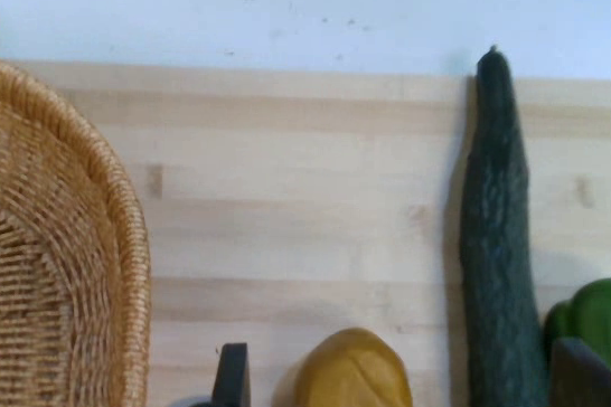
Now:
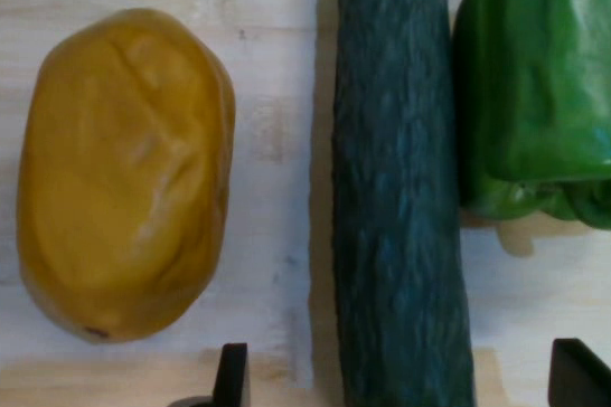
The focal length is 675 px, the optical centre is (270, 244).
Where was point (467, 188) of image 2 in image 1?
out of view
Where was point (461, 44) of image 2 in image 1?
[550, 344]
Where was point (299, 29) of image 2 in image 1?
[435, 325]
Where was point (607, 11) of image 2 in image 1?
out of view
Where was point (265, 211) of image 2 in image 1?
out of view
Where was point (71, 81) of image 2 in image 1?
[331, 381]
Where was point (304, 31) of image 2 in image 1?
[439, 327]
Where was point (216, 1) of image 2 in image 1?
[381, 308]
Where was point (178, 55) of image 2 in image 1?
[388, 363]
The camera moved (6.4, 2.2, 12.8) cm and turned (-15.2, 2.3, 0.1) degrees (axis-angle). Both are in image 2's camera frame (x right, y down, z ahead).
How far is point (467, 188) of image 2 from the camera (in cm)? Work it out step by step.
In image 1: out of view, so can't triangulate
Depth ≈ 20.5 cm
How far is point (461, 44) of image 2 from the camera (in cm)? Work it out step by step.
In image 1: (550, 344)
Lens distortion: small
With the camera's turn undone = (550, 344) rotated by (15.2, -2.3, -0.1) degrees = (518, 163)
Disparity in y = 163 - 44 = 119 px
Pixels from centre = 163 - 244 = -81 px
Depth = (focal length × move down - pixels from centre × move ahead) / disparity = (675 × 2.2 - (-81) × 12.8) / 119 = (1485 - (-1036.8)) / 119 = 2521.8 / 119 = 21.2 cm
